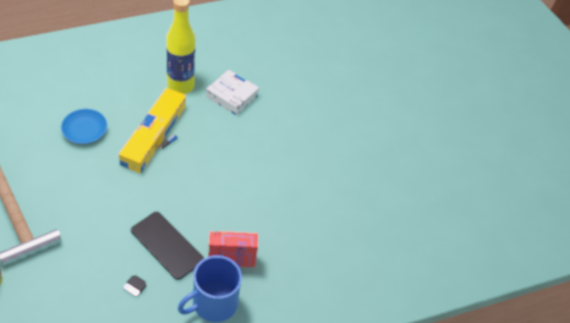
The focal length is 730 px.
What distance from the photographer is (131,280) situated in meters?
1.25

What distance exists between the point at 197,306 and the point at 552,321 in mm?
1493

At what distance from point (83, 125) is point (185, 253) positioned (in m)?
0.37

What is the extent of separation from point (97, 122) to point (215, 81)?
0.878 feet

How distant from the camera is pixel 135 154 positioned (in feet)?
4.57

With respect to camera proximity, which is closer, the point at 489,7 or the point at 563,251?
the point at 563,251

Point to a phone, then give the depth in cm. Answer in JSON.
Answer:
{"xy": [166, 245], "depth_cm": 130.8}

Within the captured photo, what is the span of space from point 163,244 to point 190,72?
395 mm

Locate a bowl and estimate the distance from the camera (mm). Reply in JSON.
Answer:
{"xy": [83, 125], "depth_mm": 1466}

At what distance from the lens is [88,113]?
1478 millimetres

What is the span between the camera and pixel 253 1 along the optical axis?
177.7cm

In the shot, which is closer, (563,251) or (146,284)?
(146,284)

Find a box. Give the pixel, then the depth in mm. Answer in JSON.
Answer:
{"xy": [231, 92], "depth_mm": 1539}

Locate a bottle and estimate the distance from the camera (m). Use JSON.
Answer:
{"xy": [180, 49], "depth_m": 1.454}

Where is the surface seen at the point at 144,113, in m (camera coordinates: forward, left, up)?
(1.511, 0.292, 0.101)

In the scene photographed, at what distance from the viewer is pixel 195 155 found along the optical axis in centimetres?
145.5

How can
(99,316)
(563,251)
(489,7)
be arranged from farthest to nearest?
(489,7)
(563,251)
(99,316)

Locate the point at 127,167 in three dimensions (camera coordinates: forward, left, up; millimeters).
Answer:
(1409, 306, -11)

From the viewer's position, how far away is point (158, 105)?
1.48 metres

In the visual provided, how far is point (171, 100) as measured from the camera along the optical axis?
4.895 feet

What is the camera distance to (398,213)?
142.7 centimetres
